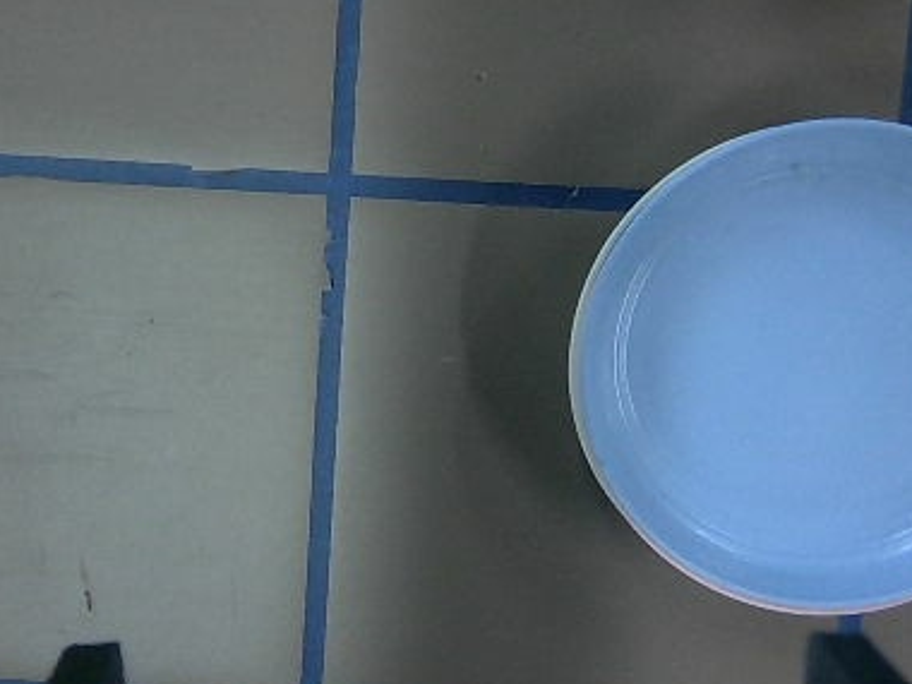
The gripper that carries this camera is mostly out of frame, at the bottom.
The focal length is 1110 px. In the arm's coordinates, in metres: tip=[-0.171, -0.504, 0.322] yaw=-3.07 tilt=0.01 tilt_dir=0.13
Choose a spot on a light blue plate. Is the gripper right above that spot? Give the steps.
Light blue plate: at (831, 373)
Where the gripper would land: (410, 312)
Error right in the image ≈ 0.184 m
Error up in the image ≈ -0.027 m
Image right, in the arm's axes = (cos(yaw), sin(yaw)) = (cos(-3.07), sin(-3.07)) = (-0.997, -0.072)
Image up, in the arm's axes = (-sin(yaw), cos(yaw)) = (0.072, -0.997)
Move = error right × image right + error up × image up = 0.184 × (-0.997, -0.072) + (-0.027) × (0.072, -0.997) = (-0.185, 0.014) m
Target = tip + move = (-0.171, -0.504) + (-0.185, 0.014) = (-0.356, -0.490) m
Distance to move = √((-0.185)² + 0.014²) = 0.186 m
Lined up (within 0.02 m)? 0.186 ≥ 0.02, so no
